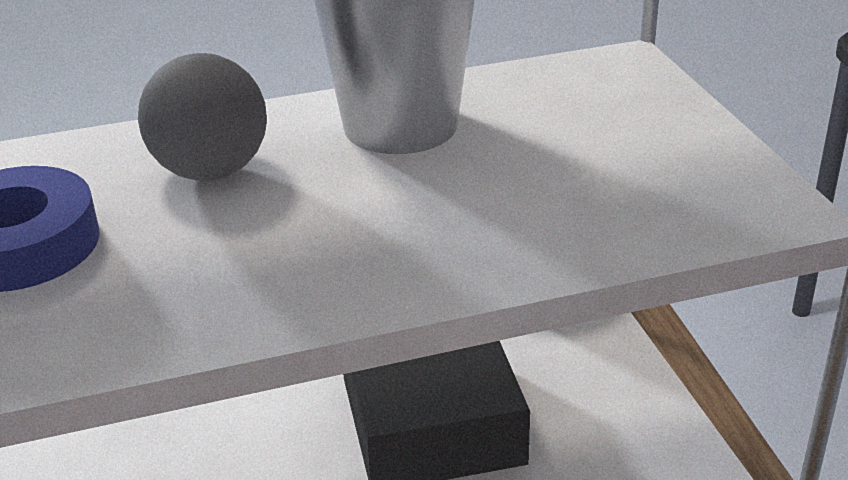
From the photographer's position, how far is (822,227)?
47.0 centimetres

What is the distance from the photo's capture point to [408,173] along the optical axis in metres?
0.516

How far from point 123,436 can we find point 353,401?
13.5 centimetres

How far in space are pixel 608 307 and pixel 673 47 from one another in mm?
2265

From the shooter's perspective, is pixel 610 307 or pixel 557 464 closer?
pixel 610 307

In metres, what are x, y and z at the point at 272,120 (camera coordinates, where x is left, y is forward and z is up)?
(0.075, 0.562, 0.059)

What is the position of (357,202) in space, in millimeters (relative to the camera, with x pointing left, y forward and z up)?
(29, 497, 16)

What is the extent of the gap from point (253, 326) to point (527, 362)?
0.293 metres

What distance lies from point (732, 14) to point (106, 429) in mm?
2390

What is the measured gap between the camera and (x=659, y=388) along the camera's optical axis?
665mm

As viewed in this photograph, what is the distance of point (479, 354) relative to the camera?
63.1 cm

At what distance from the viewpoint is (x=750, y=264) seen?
456 mm

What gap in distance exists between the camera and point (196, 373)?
1.331 feet

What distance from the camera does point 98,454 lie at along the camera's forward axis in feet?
2.077

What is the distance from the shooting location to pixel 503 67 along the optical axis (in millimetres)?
604

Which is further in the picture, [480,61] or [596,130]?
[480,61]

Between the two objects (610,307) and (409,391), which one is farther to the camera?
(409,391)

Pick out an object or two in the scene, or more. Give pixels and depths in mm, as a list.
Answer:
- ball (202, 116): 478 mm
